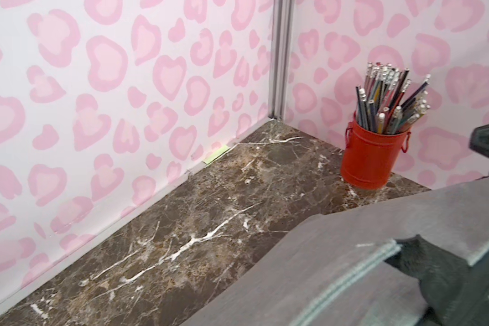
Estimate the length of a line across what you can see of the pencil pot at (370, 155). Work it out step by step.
Physical size ≈ 10.6 cm
Opposite edges: (367, 188), (378, 133)
Size in the image = √((378 - 367)² + (188 - 133)²) = 56 px
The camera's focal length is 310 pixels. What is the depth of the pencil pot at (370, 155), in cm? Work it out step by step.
Depth = focal length × physical size / size in the image = 310 × 10.6 / 56 = 58.7 cm
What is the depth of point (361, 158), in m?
0.559
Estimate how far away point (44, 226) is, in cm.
50.0
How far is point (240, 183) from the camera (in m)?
0.627
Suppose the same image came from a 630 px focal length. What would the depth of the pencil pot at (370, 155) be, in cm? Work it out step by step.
Depth = focal length × physical size / size in the image = 630 × 10.6 / 56 = 119.2 cm
